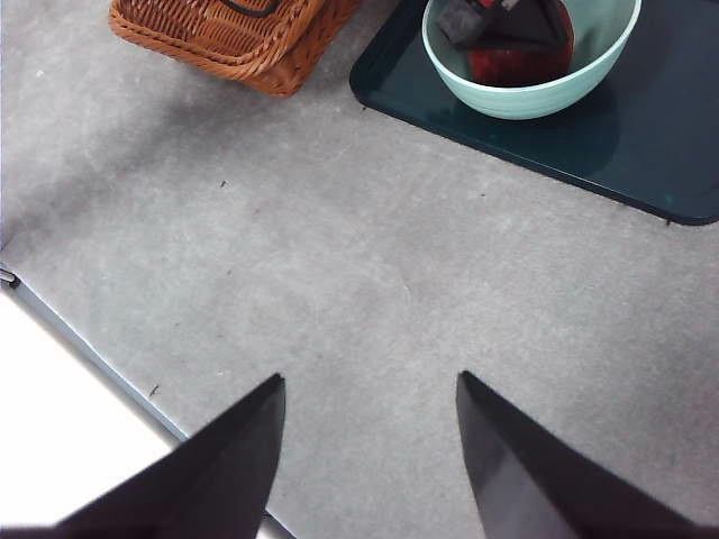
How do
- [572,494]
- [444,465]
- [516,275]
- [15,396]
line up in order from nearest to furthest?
[572,494], [444,465], [516,275], [15,396]

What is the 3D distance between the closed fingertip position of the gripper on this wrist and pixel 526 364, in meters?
0.174

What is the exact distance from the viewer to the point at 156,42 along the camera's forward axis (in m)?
0.380

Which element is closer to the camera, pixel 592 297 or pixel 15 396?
pixel 592 297

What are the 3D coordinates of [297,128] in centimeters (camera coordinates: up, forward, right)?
(10.7, 38.8, -5.5)

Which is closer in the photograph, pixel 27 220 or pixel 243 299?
pixel 243 299

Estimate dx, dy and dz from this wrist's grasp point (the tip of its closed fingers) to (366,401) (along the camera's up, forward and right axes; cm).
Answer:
(-4.7, 16.8, -0.2)

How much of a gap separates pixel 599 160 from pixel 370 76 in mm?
176

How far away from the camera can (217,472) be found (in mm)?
81

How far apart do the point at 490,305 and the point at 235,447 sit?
22.3cm

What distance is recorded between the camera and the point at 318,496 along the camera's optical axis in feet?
0.917

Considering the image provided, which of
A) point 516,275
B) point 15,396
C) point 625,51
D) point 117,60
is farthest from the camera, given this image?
point 117,60

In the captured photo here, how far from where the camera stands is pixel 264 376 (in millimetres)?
316

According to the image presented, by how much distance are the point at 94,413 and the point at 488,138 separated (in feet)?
1.050

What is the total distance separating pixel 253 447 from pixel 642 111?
0.308 meters

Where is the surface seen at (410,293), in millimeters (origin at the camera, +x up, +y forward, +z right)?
(-16, 308, 26)

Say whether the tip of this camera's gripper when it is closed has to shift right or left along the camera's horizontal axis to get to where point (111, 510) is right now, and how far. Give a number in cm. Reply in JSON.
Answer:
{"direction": "left", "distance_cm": 3.6}

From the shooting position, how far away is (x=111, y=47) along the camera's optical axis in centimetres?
50.1

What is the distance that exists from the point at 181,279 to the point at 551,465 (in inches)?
13.02

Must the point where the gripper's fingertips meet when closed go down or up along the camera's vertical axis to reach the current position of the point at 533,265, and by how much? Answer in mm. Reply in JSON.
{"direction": "up", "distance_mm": 31}

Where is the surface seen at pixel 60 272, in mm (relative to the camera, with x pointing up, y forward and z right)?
(-3, 405, -245)

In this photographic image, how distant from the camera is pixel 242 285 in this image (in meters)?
0.348

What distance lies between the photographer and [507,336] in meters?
0.282

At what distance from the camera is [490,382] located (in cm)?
27.5

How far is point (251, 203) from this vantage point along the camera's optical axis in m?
0.374

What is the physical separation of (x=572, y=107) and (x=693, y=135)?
0.230 ft

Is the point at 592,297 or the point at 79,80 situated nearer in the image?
the point at 592,297
